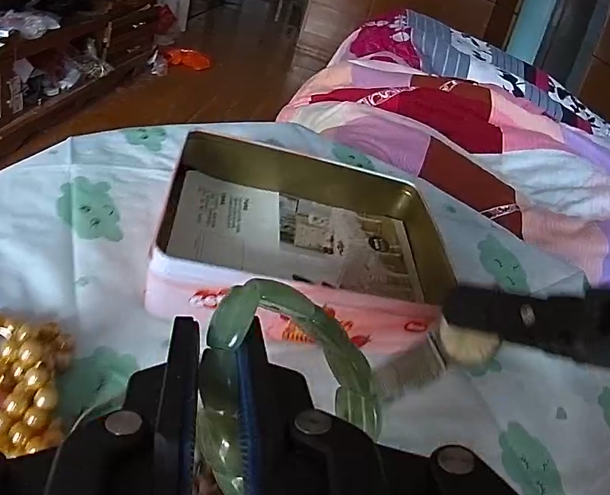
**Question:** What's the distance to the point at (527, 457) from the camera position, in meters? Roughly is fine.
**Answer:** 0.26

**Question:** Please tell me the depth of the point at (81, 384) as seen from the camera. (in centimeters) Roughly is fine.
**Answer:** 21

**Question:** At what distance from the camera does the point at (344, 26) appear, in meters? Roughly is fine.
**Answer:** 2.90

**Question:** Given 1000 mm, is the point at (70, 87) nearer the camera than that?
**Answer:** No.

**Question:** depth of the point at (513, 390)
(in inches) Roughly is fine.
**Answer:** 12

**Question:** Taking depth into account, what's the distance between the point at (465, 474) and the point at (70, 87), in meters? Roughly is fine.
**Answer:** 1.71

